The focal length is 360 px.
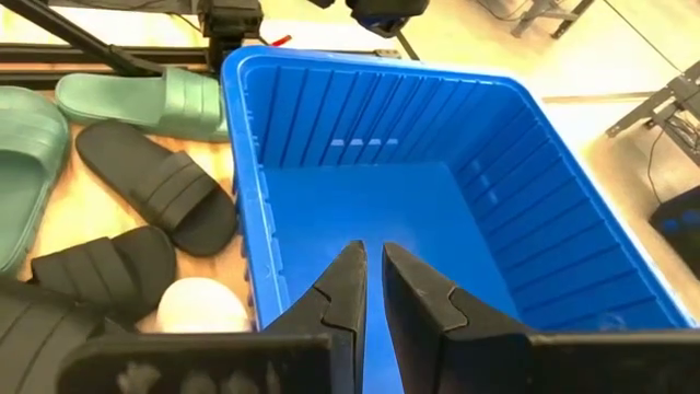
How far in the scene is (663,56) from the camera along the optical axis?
3890 millimetres

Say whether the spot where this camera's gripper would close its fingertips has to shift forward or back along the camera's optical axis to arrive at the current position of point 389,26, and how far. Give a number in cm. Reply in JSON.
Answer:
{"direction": "forward", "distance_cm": 20.5}

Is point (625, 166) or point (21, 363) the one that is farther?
point (625, 166)

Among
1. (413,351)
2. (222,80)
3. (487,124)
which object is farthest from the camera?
(487,124)

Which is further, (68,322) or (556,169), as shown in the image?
(556,169)

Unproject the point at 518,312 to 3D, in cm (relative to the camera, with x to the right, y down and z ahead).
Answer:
(26.4, 18.2, 54.8)

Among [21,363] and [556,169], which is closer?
[21,363]

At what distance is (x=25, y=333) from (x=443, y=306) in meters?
0.34

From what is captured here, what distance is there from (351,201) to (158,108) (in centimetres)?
31.2

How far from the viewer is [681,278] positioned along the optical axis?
2.08 metres

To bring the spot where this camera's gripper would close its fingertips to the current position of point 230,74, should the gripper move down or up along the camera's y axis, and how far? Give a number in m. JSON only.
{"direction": "up", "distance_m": 0.137}

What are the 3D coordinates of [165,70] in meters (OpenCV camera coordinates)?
(-0.263, -0.179, 0.512)

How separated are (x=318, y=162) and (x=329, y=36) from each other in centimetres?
30.7

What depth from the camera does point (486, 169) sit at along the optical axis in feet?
1.95

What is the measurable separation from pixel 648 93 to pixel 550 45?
1.08 m

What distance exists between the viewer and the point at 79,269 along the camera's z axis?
34.6 centimetres

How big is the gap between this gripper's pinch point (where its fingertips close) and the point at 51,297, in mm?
320

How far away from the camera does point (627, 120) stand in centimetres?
270.1

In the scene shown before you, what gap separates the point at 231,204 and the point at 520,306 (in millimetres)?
455

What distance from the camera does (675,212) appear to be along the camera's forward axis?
2.20 m

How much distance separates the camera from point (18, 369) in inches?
10.33

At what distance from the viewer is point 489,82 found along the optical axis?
516mm

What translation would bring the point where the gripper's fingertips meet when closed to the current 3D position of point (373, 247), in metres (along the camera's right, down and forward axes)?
(0.027, 0.060, 0.417)

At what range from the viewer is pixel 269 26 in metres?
0.67

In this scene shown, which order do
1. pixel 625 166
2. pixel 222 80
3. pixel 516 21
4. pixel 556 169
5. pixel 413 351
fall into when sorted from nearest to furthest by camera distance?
pixel 413 351 → pixel 222 80 → pixel 556 169 → pixel 625 166 → pixel 516 21

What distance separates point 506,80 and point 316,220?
1.142ft

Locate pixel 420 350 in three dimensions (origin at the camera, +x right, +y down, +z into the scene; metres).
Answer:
(0.015, 0.031, 0.071)
